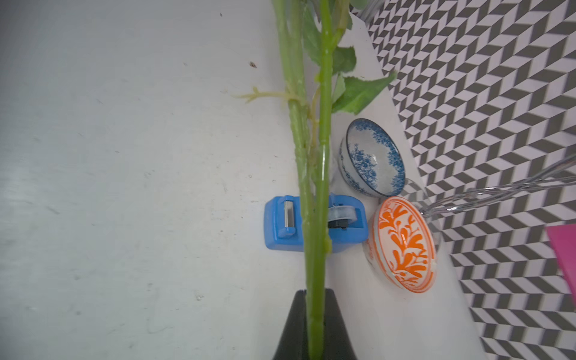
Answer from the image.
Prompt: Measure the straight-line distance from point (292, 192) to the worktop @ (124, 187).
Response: 17.6 cm

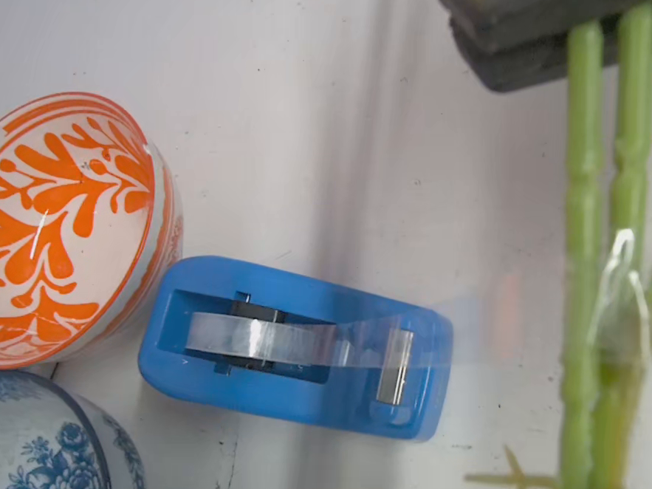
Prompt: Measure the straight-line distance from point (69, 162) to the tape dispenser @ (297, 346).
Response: 15.8 cm

